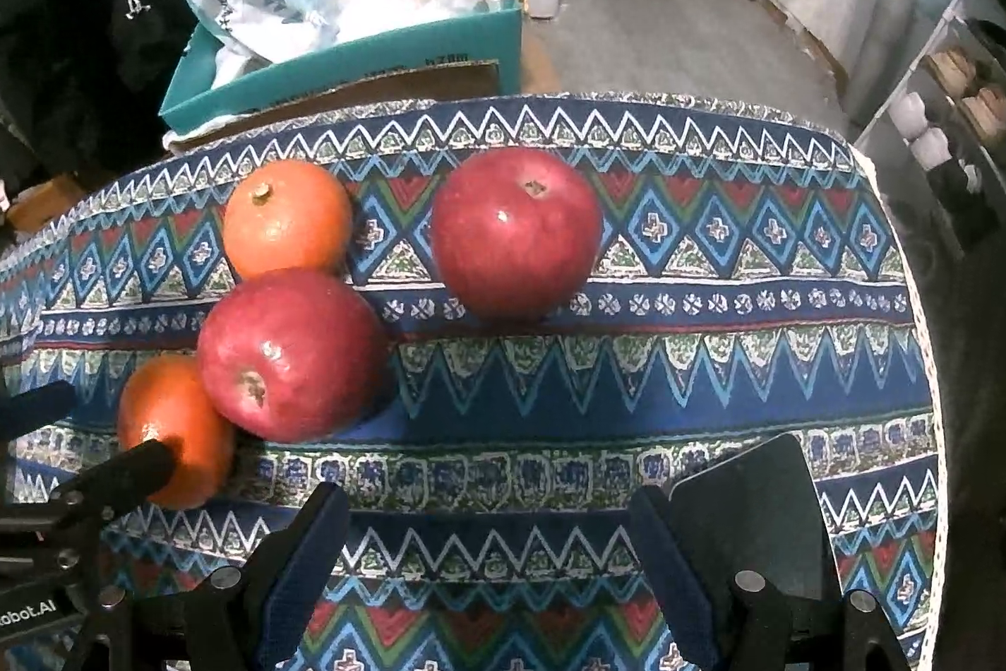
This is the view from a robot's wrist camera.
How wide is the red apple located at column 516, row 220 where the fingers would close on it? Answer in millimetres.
Approx. 65 millimetres
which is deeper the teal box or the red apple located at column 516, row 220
The teal box
